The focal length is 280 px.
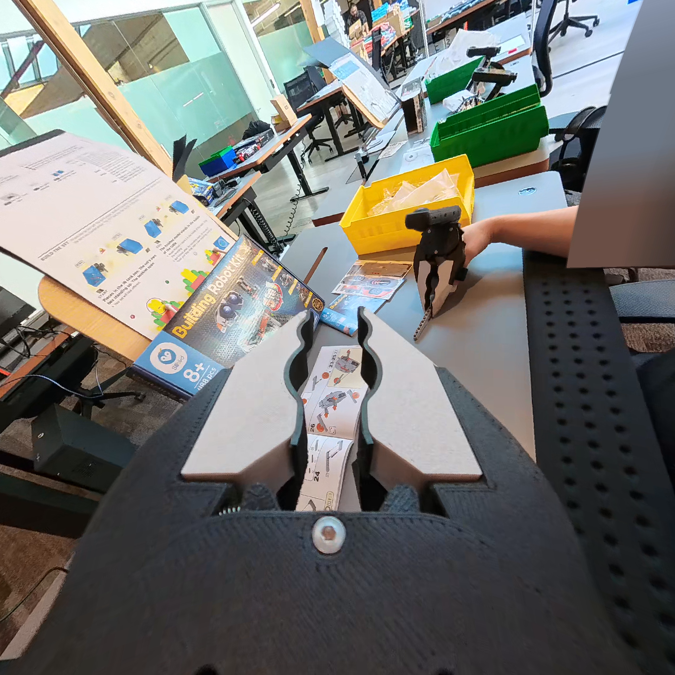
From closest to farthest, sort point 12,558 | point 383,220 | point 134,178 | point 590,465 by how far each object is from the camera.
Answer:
point 590,465 < point 134,178 < point 383,220 < point 12,558

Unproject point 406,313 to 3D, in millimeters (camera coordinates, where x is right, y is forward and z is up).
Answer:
(136, 559, 48)

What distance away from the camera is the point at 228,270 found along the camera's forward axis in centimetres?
50.5

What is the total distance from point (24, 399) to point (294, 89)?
209.68 inches

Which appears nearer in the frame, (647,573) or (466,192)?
(647,573)

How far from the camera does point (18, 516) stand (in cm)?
120.2

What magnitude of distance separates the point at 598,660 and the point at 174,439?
87 millimetres

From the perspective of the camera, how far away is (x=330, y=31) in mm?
4536

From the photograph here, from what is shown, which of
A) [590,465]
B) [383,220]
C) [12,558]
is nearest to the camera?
[590,465]

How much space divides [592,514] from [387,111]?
5.162 feet

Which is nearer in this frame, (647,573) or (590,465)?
(647,573)

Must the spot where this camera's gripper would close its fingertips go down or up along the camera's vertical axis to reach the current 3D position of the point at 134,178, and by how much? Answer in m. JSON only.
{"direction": "up", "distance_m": 0.270}

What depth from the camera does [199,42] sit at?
4439mm

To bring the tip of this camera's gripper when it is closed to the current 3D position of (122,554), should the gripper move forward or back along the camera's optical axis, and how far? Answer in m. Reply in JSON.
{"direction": "back", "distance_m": 0.102}

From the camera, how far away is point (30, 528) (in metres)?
1.276

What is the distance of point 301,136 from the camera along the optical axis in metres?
2.894

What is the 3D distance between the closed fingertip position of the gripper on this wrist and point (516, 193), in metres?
0.751

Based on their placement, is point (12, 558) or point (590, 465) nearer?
point (590, 465)

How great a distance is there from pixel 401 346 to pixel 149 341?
0.486 meters

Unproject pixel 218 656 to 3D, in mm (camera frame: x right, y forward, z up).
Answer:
(-16, 38, -43)

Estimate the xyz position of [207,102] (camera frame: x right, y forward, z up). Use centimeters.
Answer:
(-209.7, 458.4, 379.8)

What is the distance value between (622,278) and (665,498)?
2.534 ft

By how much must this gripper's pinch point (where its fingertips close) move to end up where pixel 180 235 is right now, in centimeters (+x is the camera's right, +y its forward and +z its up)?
(-29.8, 38.8, 18.0)

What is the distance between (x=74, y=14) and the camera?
10.233 ft

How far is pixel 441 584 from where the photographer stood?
4.4 centimetres

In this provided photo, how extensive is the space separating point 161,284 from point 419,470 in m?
0.555

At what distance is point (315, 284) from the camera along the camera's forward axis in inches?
29.99
